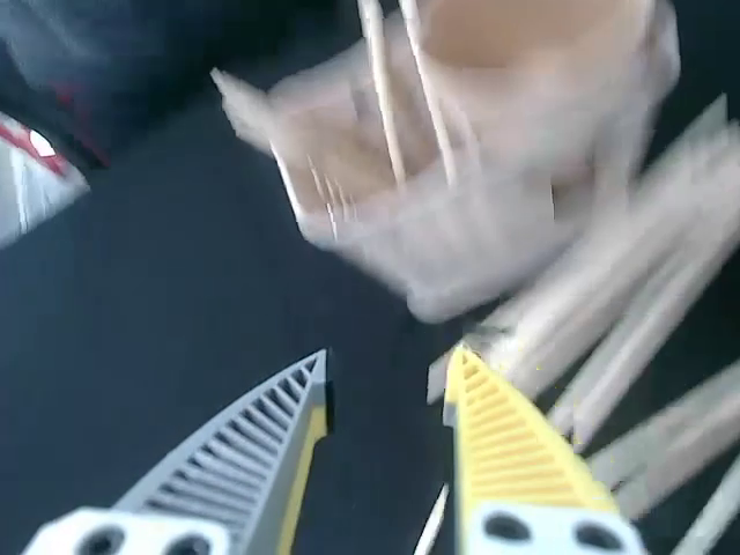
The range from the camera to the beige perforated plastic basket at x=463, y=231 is 11.5 inches.
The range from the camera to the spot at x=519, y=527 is 2.9 inches.
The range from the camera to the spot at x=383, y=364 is 13.3 inches.
